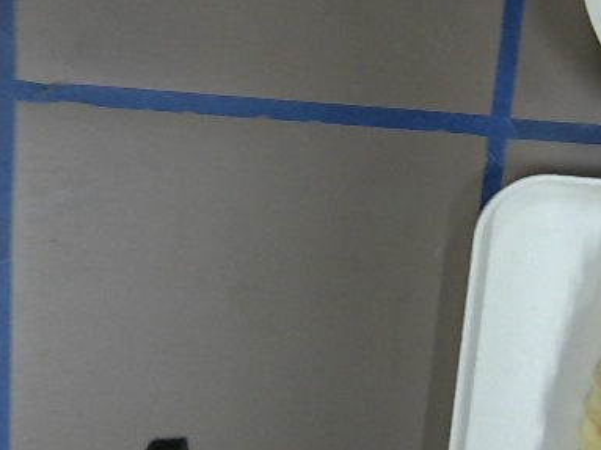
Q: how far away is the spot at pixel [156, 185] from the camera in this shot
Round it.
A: approx. 0.34 m
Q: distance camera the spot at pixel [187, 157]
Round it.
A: approx. 0.33 m
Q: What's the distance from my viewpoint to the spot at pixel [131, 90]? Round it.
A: approx. 0.33 m
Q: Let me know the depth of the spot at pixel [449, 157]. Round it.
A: approx. 0.33 m
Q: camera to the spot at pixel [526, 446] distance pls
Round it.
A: approx. 0.36 m
